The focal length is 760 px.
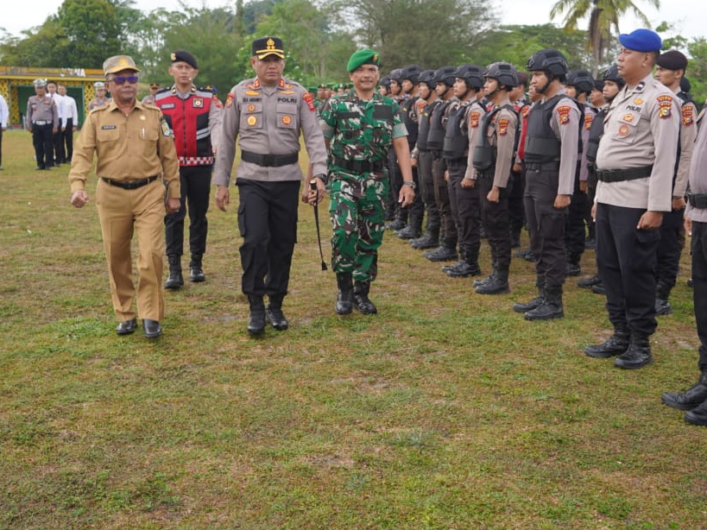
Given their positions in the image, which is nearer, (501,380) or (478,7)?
(501,380)

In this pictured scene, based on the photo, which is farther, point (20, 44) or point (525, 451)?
point (20, 44)

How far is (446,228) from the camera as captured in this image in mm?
9063

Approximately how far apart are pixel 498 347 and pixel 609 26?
122 ft

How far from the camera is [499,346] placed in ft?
18.4

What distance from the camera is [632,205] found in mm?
4886

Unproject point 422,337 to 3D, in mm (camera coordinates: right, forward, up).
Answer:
(538, 5870, -560)

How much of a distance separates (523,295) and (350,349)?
2375mm

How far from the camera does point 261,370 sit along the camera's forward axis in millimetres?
5085

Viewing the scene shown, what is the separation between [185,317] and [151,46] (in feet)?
179

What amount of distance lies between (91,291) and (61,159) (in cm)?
1501

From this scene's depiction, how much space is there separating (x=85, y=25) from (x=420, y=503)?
65942 mm

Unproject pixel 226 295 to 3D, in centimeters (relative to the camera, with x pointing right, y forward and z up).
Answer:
(-118, 712, -29)

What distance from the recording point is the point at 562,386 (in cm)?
478

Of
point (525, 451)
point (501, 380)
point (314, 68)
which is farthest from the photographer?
point (314, 68)

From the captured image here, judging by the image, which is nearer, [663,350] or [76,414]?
[76,414]

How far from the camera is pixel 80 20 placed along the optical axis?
61.8 m

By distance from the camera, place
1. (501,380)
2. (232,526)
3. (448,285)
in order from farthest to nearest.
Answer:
(448,285)
(501,380)
(232,526)

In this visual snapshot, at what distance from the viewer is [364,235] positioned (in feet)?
20.8

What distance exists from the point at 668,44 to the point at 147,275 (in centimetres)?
3536

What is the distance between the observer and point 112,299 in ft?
20.5

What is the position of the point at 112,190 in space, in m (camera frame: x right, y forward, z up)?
(-1.79, 5.73, 0.56)

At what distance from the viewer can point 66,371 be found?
5038 millimetres
